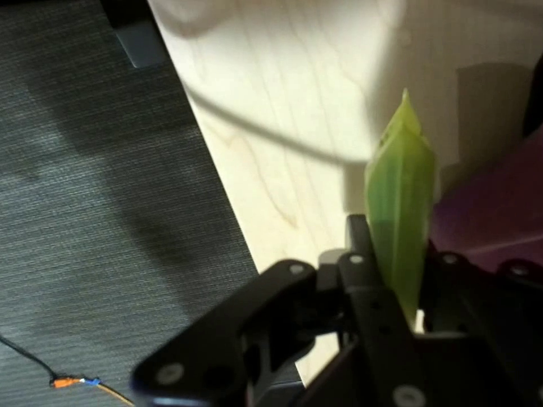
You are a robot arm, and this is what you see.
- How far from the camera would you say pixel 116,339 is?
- 142.9 centimetres
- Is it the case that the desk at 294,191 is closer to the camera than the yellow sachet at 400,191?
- no
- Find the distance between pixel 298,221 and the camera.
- 21.2 centimetres
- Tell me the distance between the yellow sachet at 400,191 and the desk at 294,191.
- 8.3 centimetres
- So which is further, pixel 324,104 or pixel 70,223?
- pixel 70,223
